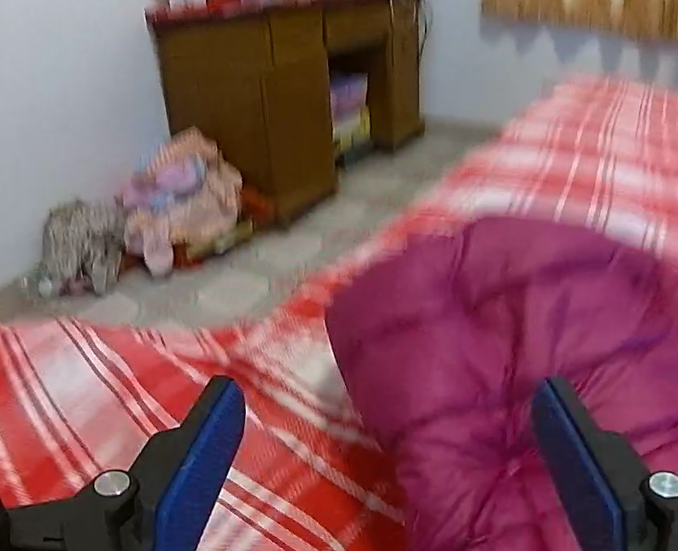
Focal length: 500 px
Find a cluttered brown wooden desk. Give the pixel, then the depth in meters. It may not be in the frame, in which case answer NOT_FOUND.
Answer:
(292, 96), 1.61 meters
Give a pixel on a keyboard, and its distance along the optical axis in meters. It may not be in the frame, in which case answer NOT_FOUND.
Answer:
NOT_FOUND
